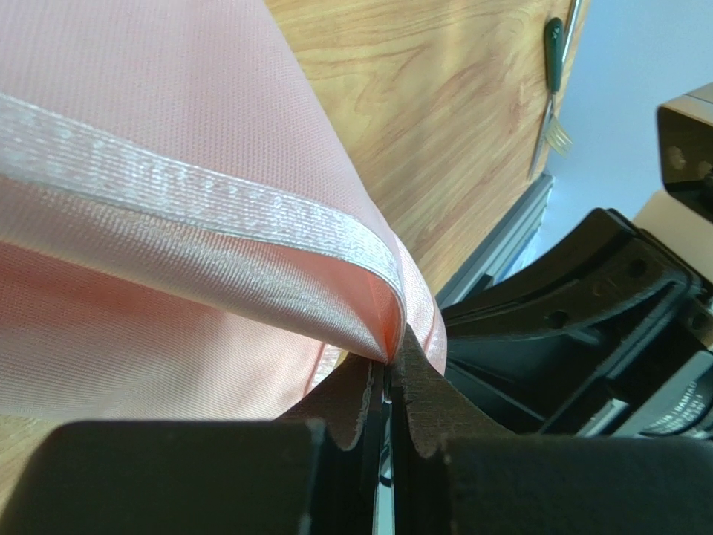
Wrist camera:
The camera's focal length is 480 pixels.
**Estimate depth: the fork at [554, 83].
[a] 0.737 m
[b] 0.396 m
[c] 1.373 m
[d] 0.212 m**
b

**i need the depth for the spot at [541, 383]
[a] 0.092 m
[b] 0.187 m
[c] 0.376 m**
b

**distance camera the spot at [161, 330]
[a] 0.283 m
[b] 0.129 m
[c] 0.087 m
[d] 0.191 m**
b

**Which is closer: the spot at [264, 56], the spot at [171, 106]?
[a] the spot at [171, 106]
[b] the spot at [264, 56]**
a

